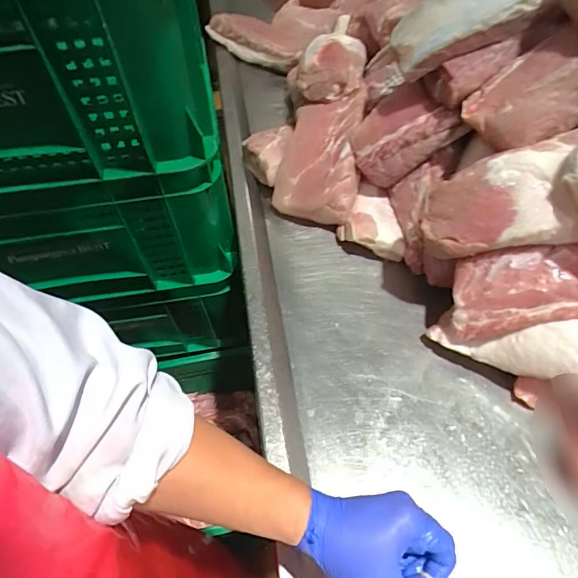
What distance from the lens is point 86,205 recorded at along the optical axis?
57.5cm

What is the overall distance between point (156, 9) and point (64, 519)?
17.26 inches

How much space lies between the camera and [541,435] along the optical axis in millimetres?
558

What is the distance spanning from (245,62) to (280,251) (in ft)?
1.932

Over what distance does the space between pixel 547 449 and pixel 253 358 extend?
389 mm

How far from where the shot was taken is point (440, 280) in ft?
2.134

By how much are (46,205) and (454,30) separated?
0.586m

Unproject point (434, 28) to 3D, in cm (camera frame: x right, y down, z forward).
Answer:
(20.3, -36.3, 61.2)

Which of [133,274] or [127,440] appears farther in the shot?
[133,274]

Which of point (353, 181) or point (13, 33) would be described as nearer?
point (13, 33)

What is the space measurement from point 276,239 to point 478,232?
32.2 cm

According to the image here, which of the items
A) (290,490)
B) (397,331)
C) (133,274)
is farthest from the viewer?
(133,274)

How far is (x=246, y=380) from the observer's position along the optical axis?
1.065 m

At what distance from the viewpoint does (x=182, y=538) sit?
2.213ft

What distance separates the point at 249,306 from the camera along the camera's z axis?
639 mm

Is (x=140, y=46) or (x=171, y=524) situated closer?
(x=140, y=46)

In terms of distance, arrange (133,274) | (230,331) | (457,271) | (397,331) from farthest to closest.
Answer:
1. (230,331)
2. (133,274)
3. (397,331)
4. (457,271)

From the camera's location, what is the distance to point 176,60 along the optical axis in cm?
50.0

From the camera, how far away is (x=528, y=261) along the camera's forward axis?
1.748 ft

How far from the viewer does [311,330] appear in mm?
639

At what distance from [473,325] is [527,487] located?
20.0cm

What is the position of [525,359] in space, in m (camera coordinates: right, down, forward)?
(0.299, 0.089, 0.553)

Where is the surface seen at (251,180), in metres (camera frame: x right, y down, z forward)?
(-0.071, -0.205, 0.829)
